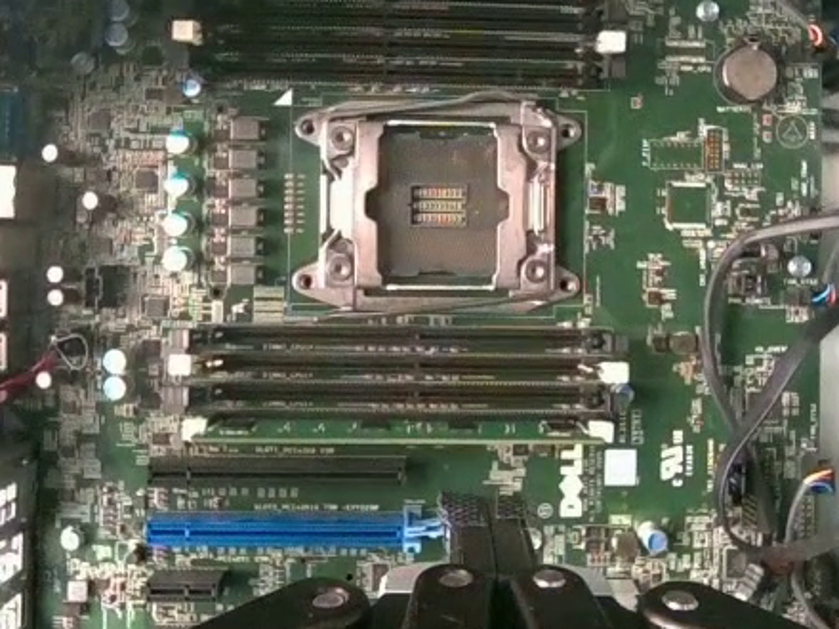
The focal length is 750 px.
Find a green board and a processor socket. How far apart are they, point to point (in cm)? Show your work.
Green board: at (674, 170), depth ~ 27.9 cm
Processor socket: at (437, 189), depth ~ 27.3 cm
Offset in the image plane ~ 8.8 cm
Depth offset = 27.9 - 27.3 = 0.6 cm
Total distance = sqrt(offset in the image plane**2 + depth offset**2) = sqrt(8.8**2 + 0.6**2) = 8.8 cm
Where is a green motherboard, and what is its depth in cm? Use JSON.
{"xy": [389, 220], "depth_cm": 27.2}
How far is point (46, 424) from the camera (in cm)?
27.0
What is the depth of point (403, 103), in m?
0.272
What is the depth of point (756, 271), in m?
0.276
